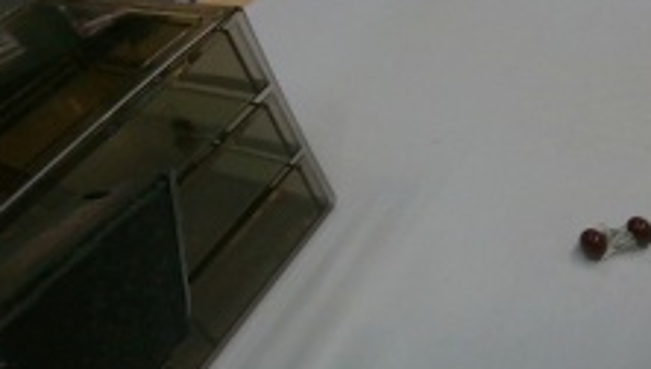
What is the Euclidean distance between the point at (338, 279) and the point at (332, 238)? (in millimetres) 23 millimetres
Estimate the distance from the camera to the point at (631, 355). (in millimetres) 199 millimetres
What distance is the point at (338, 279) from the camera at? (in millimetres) 266 millimetres
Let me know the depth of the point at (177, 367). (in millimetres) 248 millimetres
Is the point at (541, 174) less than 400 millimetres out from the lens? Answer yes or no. Yes
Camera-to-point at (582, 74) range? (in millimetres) 303 millimetres
